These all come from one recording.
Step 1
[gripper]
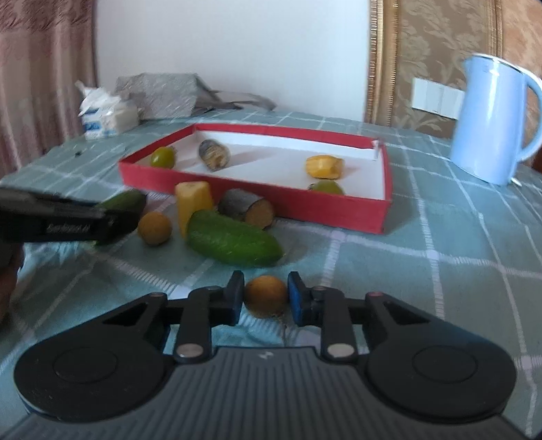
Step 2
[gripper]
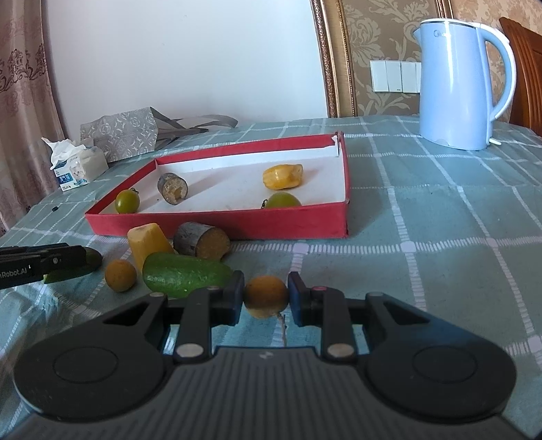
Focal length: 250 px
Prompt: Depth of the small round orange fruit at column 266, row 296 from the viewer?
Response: 11.8 centimeters

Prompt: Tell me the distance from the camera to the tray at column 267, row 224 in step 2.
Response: 21.3 centimeters

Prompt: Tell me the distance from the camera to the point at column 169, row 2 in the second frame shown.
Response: 60.0 centimeters

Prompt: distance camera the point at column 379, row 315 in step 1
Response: 7.2 centimeters

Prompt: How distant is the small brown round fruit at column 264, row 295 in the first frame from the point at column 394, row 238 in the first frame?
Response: 15.5 centimeters

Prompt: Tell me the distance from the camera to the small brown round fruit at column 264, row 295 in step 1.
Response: 12.1 centimeters

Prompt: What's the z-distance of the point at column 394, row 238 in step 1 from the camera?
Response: 21.9 centimeters

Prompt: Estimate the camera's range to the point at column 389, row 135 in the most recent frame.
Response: 42.7 centimeters

